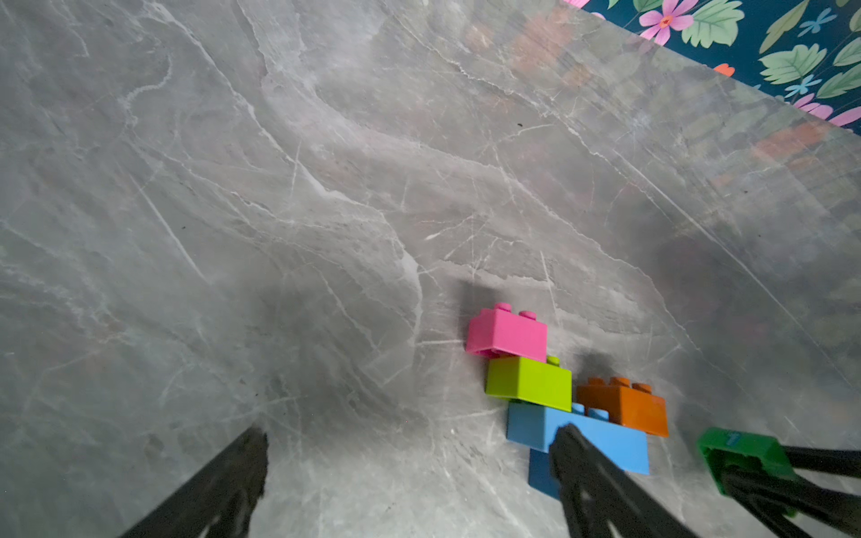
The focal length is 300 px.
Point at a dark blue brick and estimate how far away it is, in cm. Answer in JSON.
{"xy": [540, 472], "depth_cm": 16.1}
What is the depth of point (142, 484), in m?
0.122
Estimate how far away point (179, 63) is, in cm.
18.2
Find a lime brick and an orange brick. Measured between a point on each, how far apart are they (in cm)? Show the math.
Lime brick: at (528, 383), depth: about 15.0 cm
Orange brick: at (624, 407), depth: about 15.9 cm
Gap across the image: about 5.6 cm
Depth gap = 15.9 - 15.0 = 0.9 cm
Straight-line distance = sqrt(gap across the image^2 + depth gap^2) = sqrt(5.6^2 + 0.9^2) = 5.7 cm
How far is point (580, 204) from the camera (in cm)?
24.2
